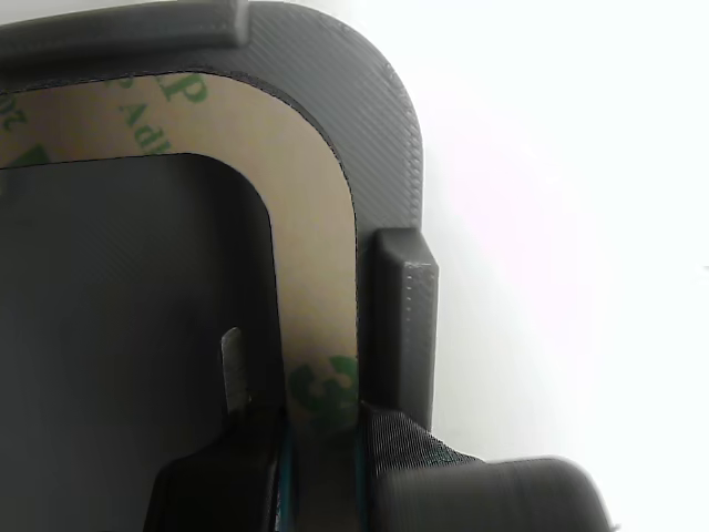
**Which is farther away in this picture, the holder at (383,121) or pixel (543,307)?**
Looks like pixel (543,307).

